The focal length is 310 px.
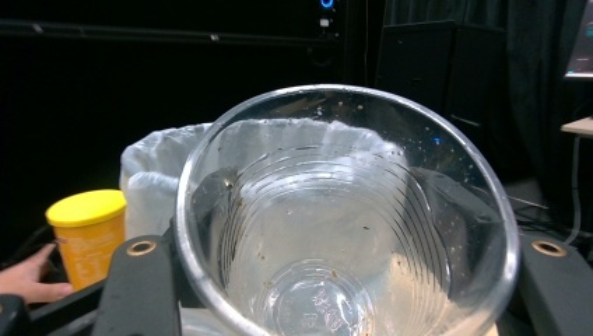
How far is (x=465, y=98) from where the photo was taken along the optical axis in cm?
157.9

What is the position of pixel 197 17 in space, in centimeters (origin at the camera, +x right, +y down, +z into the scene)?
(-37.0, -56.6, 114.1)

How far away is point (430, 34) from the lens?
1.483 meters

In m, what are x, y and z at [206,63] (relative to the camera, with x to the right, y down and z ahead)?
(-0.353, -0.409, 1.193)

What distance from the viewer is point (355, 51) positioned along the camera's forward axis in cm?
158.2

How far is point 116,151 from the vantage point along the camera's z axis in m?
1.097

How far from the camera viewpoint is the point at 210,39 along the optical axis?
1156mm

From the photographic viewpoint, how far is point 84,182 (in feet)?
3.489

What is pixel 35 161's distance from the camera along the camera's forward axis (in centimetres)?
96.7

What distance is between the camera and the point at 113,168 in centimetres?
110.6

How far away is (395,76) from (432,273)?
171.2 cm

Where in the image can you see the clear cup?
(343, 216)

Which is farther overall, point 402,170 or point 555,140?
point 555,140

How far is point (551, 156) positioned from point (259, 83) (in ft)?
5.597

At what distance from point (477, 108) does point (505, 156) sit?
512 millimetres

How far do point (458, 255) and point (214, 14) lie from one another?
1.302 m

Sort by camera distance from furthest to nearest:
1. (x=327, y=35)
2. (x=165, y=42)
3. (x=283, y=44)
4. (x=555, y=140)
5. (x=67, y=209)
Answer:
(x=555, y=140)
(x=327, y=35)
(x=283, y=44)
(x=165, y=42)
(x=67, y=209)

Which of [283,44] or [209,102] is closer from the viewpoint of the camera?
[209,102]
